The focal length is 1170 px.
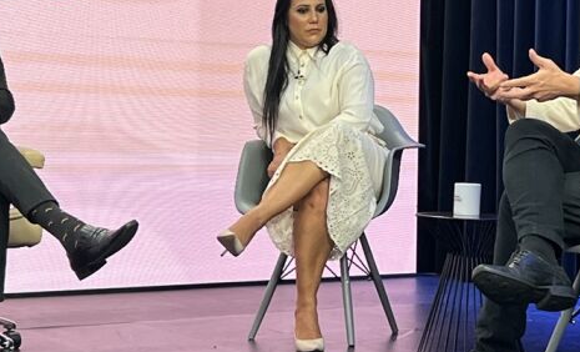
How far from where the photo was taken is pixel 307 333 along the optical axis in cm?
333

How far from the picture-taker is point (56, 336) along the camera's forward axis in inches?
141

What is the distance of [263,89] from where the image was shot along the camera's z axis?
3.71 metres

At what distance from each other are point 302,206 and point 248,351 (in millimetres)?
444

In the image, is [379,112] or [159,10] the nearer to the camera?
[379,112]

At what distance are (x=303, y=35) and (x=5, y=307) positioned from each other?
1.53 meters

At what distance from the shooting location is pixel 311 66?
12.1 feet

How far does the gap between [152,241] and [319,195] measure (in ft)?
5.41

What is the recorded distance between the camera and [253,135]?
5.07m

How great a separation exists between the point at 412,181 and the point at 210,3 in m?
1.31

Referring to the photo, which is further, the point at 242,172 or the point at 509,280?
the point at 242,172

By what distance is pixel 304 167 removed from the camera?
3364 mm

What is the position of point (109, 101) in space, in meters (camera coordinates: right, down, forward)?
(-0.73, -0.30, 4.74)

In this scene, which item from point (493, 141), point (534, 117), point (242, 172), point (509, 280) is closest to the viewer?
point (509, 280)

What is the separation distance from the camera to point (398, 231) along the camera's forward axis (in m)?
5.50

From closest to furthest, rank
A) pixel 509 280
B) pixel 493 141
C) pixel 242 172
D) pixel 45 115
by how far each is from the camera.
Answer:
1. pixel 509 280
2. pixel 242 172
3. pixel 45 115
4. pixel 493 141

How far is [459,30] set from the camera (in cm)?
566

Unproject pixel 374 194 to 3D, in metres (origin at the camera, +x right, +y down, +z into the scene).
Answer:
(0.26, 0.05, 3.55)

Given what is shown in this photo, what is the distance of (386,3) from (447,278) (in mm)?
2439

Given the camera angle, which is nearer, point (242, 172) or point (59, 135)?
point (242, 172)

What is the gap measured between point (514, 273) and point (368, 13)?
3190mm

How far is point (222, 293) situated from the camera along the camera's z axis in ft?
15.7

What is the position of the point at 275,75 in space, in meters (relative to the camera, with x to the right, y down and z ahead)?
(-0.05, -0.31, 3.67)
